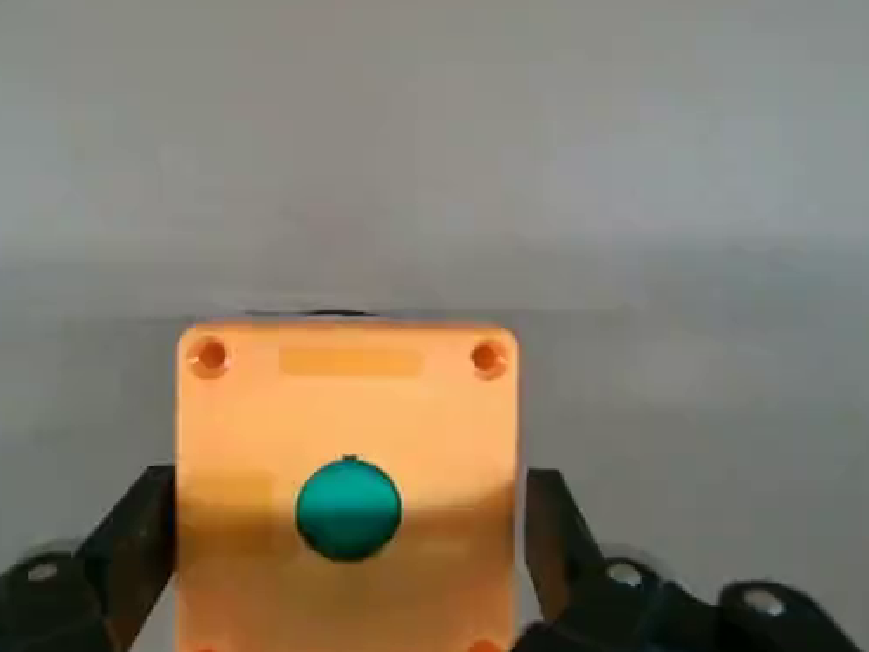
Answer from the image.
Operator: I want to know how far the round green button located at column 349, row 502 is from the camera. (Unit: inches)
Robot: roughly 5.4 in
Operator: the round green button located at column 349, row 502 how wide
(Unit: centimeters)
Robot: roughly 2.1 cm
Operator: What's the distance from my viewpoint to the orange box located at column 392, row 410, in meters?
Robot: roughly 0.139 m
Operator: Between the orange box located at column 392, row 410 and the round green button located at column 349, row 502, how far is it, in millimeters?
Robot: roughly 21 mm
